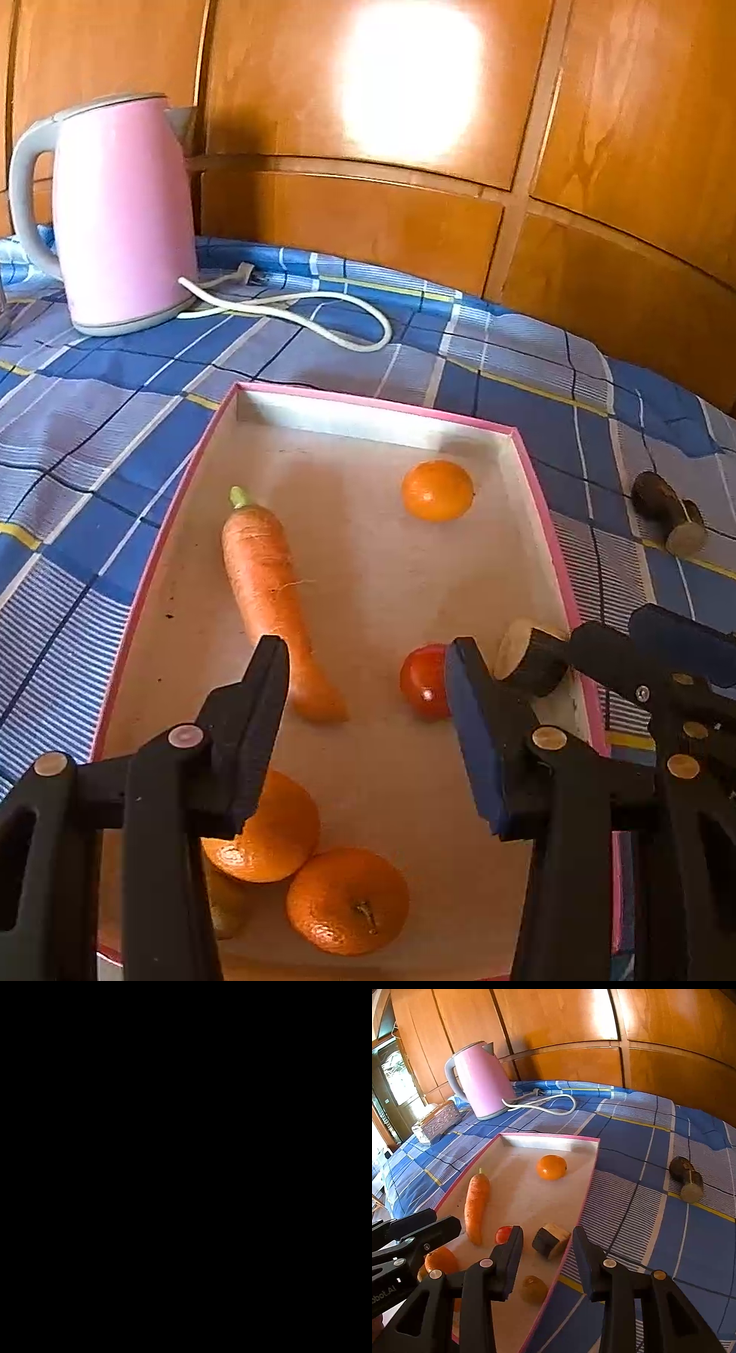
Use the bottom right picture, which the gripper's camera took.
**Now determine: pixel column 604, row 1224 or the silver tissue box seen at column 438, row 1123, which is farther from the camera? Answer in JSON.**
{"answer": "silver tissue box seen at column 438, row 1123"}

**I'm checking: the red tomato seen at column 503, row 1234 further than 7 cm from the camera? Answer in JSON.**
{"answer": true}

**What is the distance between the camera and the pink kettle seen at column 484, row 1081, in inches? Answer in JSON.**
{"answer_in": 15.9}

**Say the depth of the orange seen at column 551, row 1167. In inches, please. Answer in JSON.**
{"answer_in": 8.6}

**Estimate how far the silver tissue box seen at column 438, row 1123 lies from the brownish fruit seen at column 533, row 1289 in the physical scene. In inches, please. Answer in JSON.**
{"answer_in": 23.0}

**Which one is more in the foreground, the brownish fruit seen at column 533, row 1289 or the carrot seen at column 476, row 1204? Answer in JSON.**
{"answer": "brownish fruit"}

